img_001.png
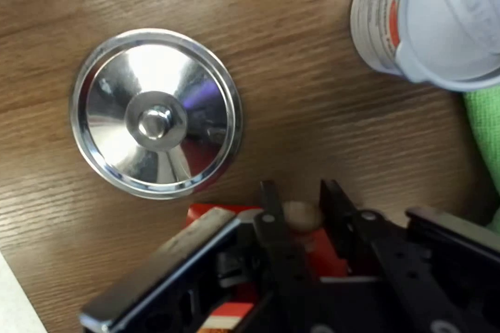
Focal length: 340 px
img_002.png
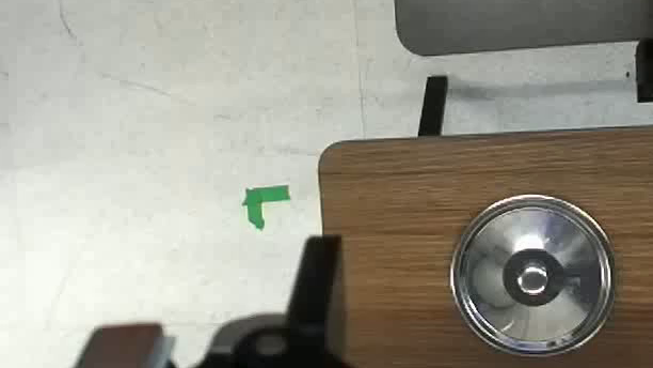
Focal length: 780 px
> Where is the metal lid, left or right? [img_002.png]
right
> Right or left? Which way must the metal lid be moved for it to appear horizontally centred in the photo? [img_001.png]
right
